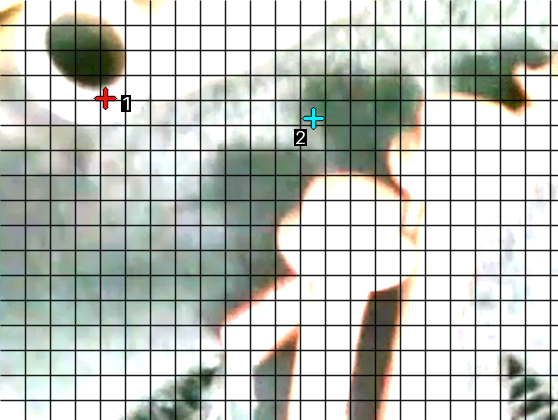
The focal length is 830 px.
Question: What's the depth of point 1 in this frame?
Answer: ~0.113 meters

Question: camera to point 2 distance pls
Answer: ~0.142 meters

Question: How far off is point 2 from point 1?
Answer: ~0.041 meters

